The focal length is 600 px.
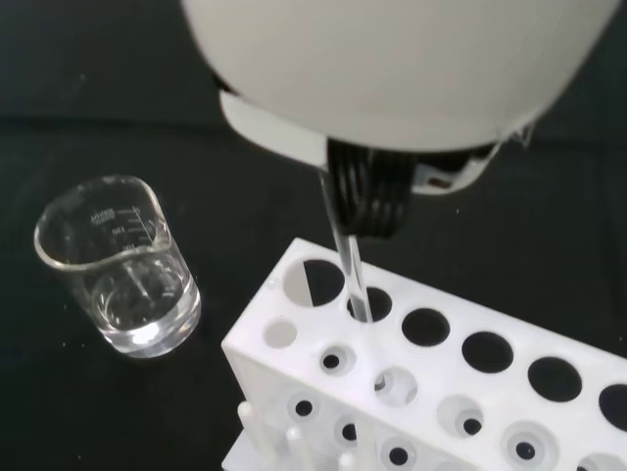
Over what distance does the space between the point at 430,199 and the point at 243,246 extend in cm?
14.1

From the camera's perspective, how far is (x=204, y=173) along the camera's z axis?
0.486 m

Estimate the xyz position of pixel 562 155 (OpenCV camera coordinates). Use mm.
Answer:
(185, -61, 453)

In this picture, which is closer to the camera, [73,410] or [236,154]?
[73,410]

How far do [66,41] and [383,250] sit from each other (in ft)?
1.433

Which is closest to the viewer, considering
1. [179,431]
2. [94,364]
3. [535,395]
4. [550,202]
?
[535,395]

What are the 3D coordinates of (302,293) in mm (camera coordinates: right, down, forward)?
(-7, 30, 311)

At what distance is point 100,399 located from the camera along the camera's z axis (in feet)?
1.207

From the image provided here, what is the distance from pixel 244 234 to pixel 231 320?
74mm

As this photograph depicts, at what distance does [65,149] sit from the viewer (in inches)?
20.63

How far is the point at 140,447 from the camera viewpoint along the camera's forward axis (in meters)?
0.346

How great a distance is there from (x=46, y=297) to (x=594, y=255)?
1.222 feet

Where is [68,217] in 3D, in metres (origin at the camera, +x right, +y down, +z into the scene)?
(-0.143, -0.011, 0.348)

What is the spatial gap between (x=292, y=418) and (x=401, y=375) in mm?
101

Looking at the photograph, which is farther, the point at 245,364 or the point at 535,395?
the point at 245,364

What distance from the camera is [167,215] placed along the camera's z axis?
460mm

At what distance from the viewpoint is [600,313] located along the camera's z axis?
14.47 inches

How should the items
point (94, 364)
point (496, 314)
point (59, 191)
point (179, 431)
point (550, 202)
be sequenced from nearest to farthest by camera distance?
point (496, 314) → point (179, 431) → point (94, 364) → point (550, 202) → point (59, 191)

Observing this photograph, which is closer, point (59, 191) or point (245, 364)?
point (245, 364)

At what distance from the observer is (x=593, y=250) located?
0.397 metres

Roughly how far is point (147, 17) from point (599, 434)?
595 millimetres

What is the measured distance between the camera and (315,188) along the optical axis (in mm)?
460

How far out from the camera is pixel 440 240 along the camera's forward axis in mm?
416
